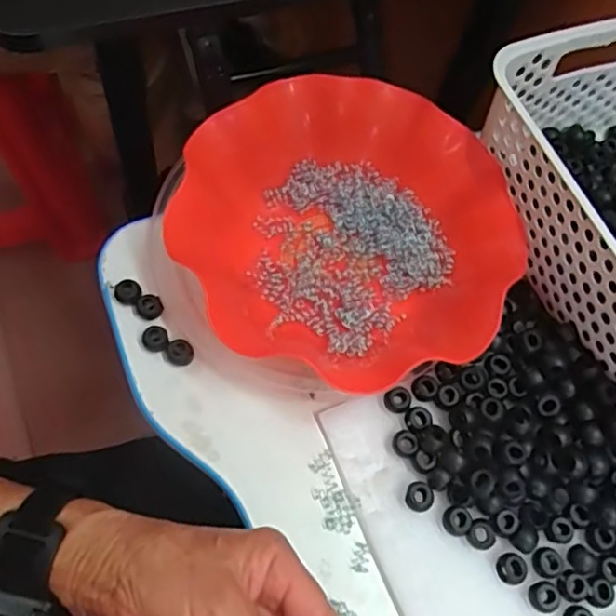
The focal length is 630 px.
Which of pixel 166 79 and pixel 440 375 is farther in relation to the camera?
pixel 166 79

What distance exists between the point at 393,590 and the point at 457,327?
0.165 metres

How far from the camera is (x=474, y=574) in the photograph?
377 millimetres

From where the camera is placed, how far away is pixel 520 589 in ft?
1.233

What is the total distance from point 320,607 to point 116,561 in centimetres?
10.4

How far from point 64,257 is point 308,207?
33.08 inches

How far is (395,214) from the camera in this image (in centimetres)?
46.4

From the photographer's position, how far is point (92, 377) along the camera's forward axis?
4.264ft

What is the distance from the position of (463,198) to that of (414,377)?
0.444ft

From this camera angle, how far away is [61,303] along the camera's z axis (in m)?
1.221

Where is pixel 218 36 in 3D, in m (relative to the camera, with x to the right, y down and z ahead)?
(-0.081, -0.245, 0.567)

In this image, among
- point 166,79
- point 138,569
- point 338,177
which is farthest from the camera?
point 166,79

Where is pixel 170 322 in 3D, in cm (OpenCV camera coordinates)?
(-9.4, 1.0, 43.1)

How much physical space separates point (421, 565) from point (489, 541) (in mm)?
45

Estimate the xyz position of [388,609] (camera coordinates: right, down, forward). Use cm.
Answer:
(4.8, 18.0, 37.3)

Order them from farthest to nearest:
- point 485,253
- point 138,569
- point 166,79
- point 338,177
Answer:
1. point 166,79
2. point 338,177
3. point 485,253
4. point 138,569

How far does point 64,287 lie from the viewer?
120.5 centimetres

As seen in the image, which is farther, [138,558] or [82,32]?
[82,32]

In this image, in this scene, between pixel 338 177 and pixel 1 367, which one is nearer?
pixel 338 177

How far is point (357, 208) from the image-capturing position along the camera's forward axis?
1.526 ft

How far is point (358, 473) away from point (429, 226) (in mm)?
186

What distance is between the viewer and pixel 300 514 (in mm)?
390

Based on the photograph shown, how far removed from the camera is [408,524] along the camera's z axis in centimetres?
38.9
